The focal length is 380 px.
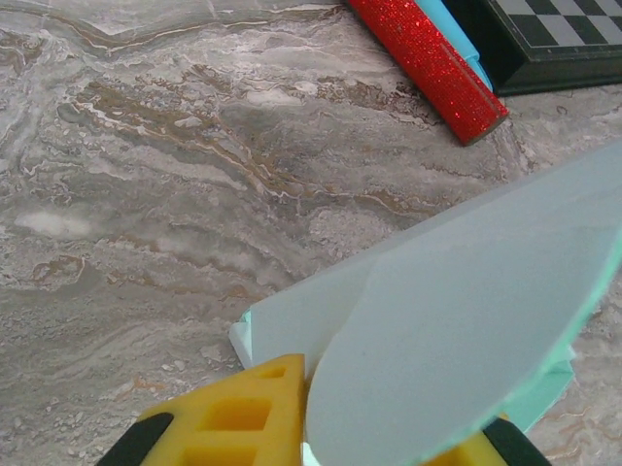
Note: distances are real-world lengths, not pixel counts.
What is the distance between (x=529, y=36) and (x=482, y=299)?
0.364 m

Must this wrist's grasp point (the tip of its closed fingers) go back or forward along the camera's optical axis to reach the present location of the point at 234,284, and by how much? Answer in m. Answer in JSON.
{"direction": "forward", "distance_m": 0.115}

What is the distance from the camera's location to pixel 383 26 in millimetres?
305

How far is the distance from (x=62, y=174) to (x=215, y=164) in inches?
3.22

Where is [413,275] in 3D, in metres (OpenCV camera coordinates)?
(0.019, 0.008, 0.075)

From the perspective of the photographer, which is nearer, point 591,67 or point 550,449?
point 550,449

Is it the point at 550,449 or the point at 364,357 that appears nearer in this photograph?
the point at 364,357

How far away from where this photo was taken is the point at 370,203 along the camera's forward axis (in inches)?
10.16

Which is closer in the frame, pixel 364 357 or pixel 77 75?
pixel 364 357

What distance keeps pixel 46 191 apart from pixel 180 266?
3.15 inches

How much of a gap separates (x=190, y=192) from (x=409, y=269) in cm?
17.5

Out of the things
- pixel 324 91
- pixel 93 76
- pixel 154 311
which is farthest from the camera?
pixel 324 91

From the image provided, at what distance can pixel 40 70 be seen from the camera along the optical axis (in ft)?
0.740

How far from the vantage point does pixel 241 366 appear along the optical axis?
19.2cm

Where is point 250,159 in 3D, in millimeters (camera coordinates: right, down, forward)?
(-42, -47, 244)

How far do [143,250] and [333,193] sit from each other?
0.120 metres

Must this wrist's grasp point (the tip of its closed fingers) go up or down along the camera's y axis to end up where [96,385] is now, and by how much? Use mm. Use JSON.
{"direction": "down", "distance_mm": 34}

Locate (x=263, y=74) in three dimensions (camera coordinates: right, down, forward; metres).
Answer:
(-0.038, -0.116, 0.278)

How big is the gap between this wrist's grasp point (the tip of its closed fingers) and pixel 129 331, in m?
0.129

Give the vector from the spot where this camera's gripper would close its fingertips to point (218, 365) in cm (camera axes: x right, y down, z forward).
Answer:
(-5.0, 3.1, 9.6)

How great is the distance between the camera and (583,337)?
265 millimetres

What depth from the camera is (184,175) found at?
0.226 metres

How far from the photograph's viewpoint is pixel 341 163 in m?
0.265

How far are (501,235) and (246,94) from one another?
0.768 feet

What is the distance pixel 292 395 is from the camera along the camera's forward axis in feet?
0.228

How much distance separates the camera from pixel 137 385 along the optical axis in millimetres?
175

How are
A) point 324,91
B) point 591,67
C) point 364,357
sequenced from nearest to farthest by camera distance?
point 364,357 < point 324,91 < point 591,67
